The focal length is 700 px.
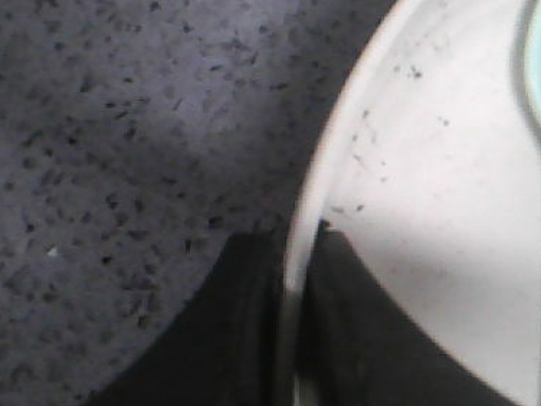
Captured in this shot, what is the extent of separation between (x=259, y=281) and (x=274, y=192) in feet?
0.13

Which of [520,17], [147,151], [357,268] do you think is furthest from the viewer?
[520,17]

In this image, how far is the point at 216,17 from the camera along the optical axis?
0.13 m

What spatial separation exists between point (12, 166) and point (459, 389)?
0.08 m

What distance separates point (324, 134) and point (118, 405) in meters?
0.06

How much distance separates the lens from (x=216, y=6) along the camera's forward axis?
132 mm

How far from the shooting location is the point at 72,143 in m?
0.12

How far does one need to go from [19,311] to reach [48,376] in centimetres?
1.2

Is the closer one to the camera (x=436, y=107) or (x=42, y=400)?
(x=42, y=400)

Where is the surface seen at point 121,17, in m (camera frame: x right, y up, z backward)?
(-0.027, 0.034, -0.126)

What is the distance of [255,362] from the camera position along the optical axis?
86 mm

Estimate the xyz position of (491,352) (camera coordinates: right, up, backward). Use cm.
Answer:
(4.8, -3.2, -15.7)

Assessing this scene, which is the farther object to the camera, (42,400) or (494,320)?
(494,320)

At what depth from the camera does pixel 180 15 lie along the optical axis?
130 mm

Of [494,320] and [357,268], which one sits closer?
[357,268]

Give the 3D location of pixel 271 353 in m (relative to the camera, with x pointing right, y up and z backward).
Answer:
(0.000, -0.022, -0.110)

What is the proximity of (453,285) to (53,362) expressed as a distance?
8.0 centimetres

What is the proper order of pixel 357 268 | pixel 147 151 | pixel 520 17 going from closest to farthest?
pixel 357 268 < pixel 147 151 < pixel 520 17

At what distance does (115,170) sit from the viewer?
127mm

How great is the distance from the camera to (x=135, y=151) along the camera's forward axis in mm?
128

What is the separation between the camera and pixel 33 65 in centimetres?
12.1

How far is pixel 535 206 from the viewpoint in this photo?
0.523ft

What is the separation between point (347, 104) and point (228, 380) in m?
0.07
